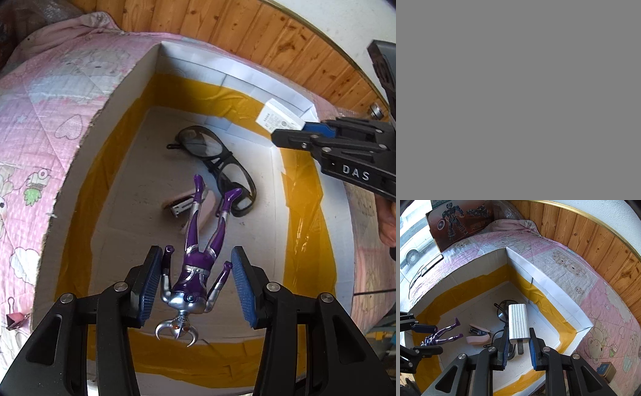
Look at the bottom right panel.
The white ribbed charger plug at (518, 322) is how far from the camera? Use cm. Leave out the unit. 10.4
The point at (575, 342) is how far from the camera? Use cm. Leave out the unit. 11.5
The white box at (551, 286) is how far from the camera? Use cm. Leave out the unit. 14.8
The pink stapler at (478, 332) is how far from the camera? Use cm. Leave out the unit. 19.6
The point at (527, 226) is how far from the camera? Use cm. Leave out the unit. 47.8
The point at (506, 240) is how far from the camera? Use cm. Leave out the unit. 45.0
